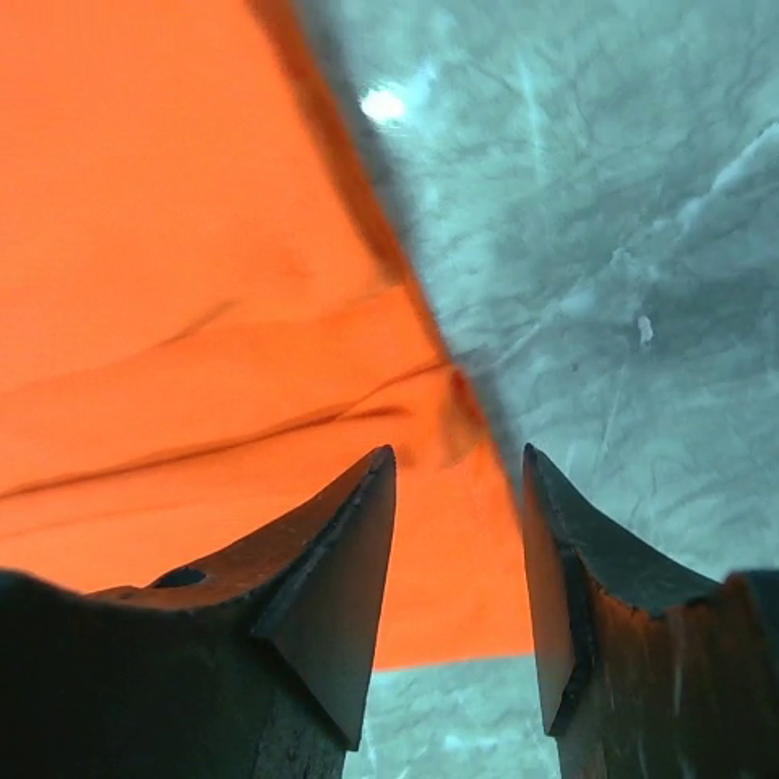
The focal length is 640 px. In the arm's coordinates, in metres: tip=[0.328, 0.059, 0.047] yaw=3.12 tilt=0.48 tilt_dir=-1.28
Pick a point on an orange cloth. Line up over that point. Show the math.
Orange cloth: at (190, 325)
Where the gripper would land: (483, 394)
Gap right in the image ≈ -0.079 m
Gap up in the image ≈ 0.022 m
Image right, in the arm's axes = (cos(yaw), sin(yaw)) = (cos(3.12), sin(3.12)) = (-1.000, 0.022)
Image up, in the arm's axes = (-sin(yaw), cos(yaw)) = (-0.022, -1.000)
Move = gap right × image right + gap up × image up = -0.079 × (-1.000, 0.022) + 0.022 × (-0.022, -1.000) = (0.079, -0.024) m
New position = tip + move = (0.328, 0.059) + (0.079, -0.024) = (0.407, 0.035) m
Length of the move = √(0.079² + (-0.024)²) = 0.083 m
Lined up before moving (within 0.02 m)? 0.083 ≥ 0.02, so no
